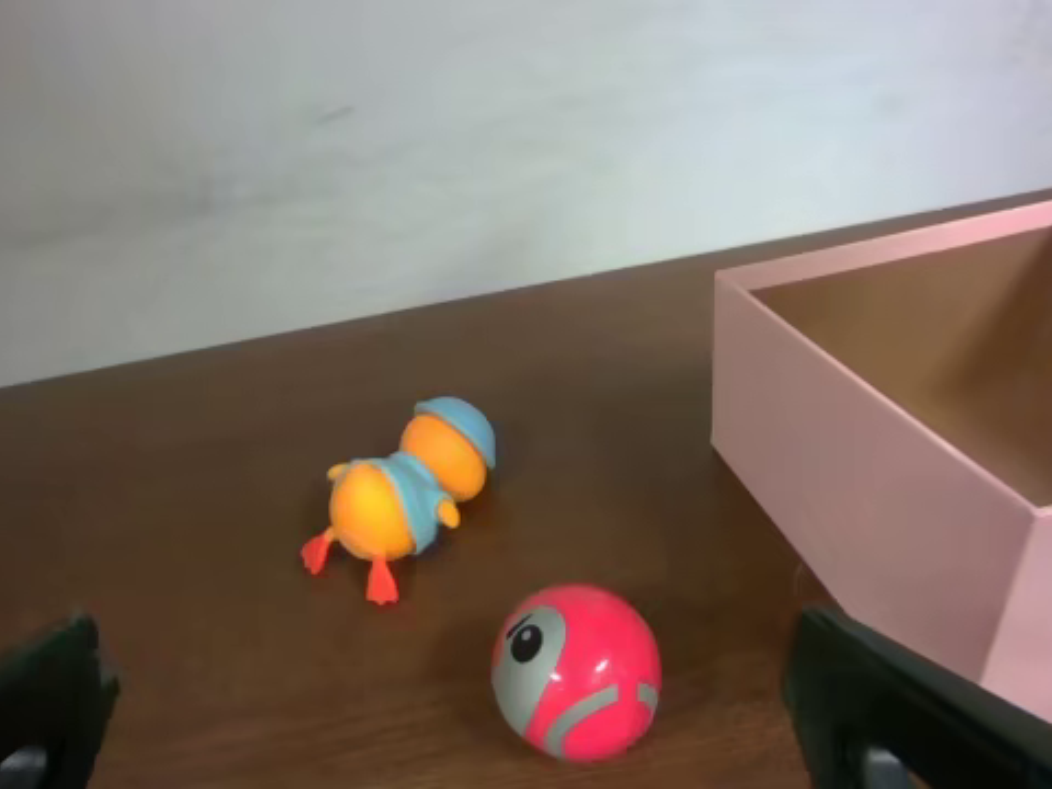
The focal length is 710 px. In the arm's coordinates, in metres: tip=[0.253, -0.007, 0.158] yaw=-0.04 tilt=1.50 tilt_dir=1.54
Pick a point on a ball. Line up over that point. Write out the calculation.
Ball: pixel (575, 665)
Going straight down, the gripper lands: below the picture
Offset right in the picture ≈ 0.021 m
Offset up in the picture ≈ 0.087 m
Picture right, in the arm's axes = (cos(yaw), sin(yaw)) = (cos(-0.04), sin(-0.04)) = (0.999, -0.040)
Picture up, in the arm's axes = (-sin(yaw), cos(yaw)) = (0.040, 0.999)
Move = offset right × picture right + offset up × picture up = 0.021 × (0.999, -0.040) + 0.087 × (0.040, 0.999) = (0.024, 0.086) m
Goal = tip + move = (0.253, -0.007) + (0.024, 0.086) = (0.277, 0.079) m
Distance to move = √(0.024² + 0.086²) = 0.089 m
Already lined up (within 0.02 m)? 0.089 ≥ 0.02, so no
